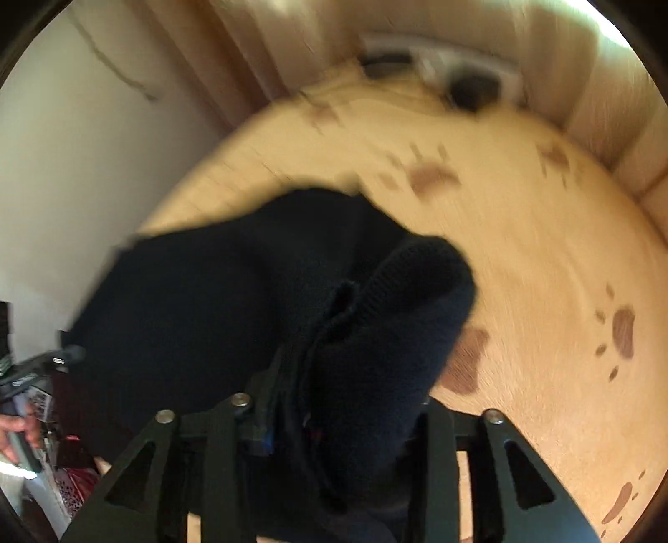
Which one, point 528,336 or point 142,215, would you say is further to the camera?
point 142,215

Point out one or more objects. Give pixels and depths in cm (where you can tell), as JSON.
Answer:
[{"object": "blanket", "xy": [543, 272]}, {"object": "sweater", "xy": [234, 301], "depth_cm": 19.3}]

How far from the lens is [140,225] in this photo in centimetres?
65.4

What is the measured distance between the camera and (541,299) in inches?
5.89

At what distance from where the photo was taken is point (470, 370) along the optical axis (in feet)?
0.50

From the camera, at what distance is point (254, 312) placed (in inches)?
7.29

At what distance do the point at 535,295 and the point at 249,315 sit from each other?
22.4 centimetres

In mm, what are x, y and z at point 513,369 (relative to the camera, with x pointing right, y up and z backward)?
(127, -59, -138)

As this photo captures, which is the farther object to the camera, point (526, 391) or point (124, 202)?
point (124, 202)

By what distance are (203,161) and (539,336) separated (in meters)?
0.88

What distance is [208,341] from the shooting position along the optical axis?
0.592 feet

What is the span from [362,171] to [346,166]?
1.01 inches

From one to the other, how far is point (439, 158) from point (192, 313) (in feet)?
1.00

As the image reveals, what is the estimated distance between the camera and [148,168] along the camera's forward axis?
0.56 meters

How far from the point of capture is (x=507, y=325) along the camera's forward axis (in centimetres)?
15.4

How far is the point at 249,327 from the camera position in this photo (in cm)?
18.0

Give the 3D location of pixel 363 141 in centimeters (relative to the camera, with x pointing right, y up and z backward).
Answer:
(4.3, 19.8, -31.4)
